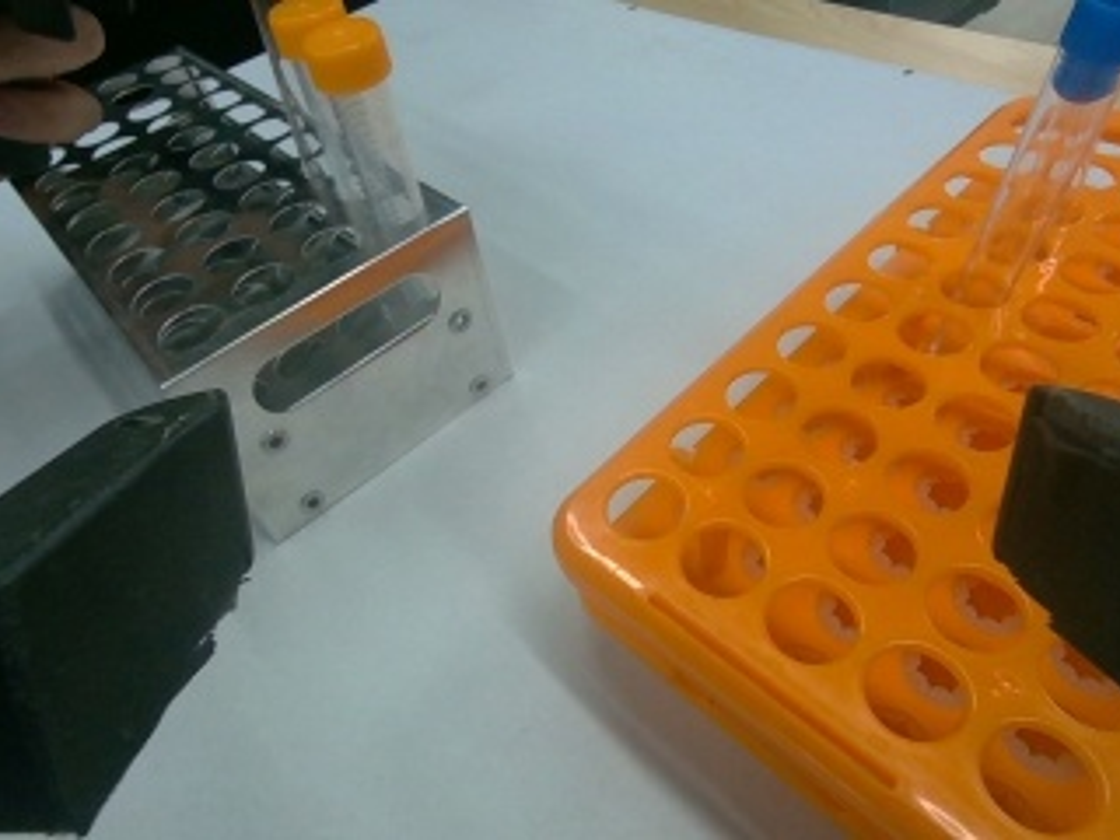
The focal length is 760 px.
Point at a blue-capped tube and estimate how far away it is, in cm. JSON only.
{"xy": [1037, 159], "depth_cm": 17.4}
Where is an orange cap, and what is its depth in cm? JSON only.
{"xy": [348, 61], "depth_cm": 19.0}
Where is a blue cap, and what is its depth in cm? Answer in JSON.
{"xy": [1114, 43], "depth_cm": 14.6}
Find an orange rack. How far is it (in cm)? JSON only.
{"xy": [775, 554], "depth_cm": 16.4}
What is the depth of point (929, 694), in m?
0.144
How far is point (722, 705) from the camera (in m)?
0.163
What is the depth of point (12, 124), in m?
0.252
